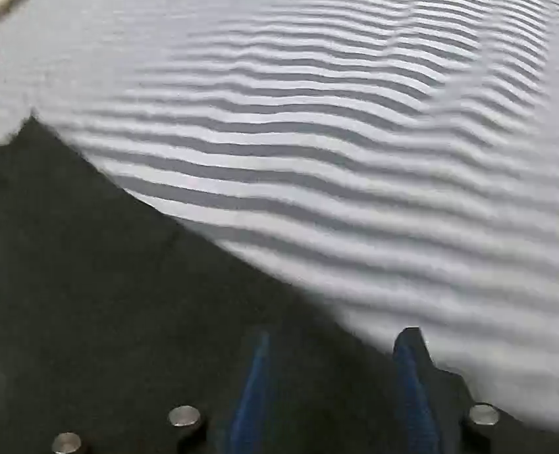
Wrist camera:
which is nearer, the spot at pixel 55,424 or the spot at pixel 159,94 spot at pixel 55,424
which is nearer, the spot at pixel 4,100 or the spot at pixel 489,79 spot at pixel 489,79
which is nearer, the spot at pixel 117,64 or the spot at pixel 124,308 spot at pixel 124,308
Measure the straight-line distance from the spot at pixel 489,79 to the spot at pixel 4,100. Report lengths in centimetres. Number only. 45.2
